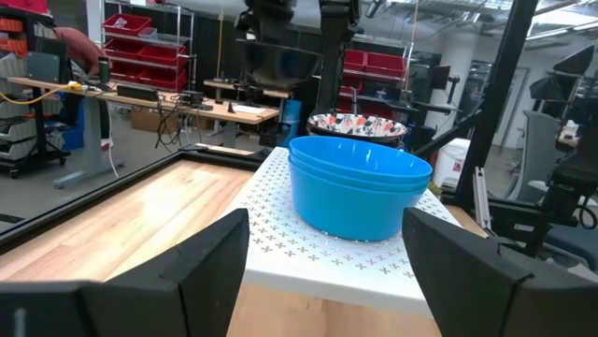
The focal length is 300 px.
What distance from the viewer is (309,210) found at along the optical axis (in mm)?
240

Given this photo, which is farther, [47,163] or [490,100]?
[47,163]

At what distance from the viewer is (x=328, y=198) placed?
0.730 ft

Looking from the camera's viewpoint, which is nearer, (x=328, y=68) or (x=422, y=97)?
(x=328, y=68)

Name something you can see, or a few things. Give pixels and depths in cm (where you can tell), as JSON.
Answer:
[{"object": "blue bowl", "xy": [360, 185], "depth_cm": 20.8}, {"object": "floral bowl", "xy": [357, 124]}]

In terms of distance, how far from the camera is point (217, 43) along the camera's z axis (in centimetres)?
417.3

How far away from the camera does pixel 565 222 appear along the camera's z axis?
0.758 m

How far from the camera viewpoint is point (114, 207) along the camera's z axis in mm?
504

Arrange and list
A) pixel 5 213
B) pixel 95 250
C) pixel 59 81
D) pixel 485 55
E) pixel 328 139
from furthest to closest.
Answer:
pixel 485 55, pixel 59 81, pixel 5 213, pixel 95 250, pixel 328 139

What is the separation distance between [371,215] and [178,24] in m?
4.610

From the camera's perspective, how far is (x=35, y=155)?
8.875 ft

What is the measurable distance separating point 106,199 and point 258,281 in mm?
460

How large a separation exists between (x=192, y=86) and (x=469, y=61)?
13.487 ft

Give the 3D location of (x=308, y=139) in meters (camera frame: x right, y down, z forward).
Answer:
(0.007, -0.030, 0.293)

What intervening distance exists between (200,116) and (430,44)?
3894 mm

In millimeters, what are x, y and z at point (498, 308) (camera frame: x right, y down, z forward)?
(41, 29, 63)

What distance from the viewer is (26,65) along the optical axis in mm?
2261

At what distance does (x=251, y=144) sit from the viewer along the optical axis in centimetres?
316.2
